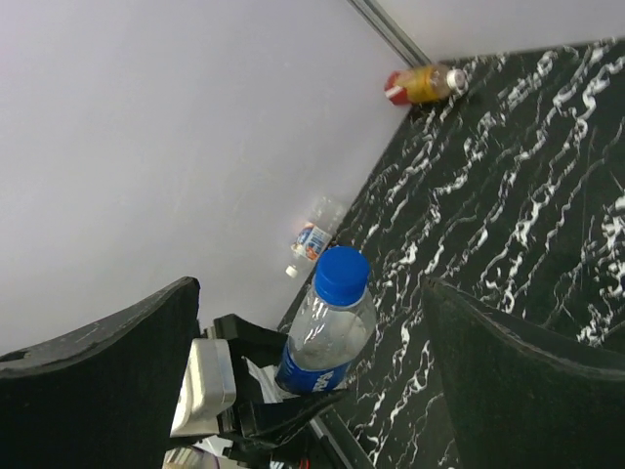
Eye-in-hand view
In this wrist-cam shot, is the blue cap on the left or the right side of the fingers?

right

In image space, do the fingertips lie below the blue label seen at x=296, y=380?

no

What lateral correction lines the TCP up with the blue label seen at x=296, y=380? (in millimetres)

14 mm to the left

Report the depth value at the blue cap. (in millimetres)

212 mm

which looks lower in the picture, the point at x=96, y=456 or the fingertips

the point at x=96, y=456

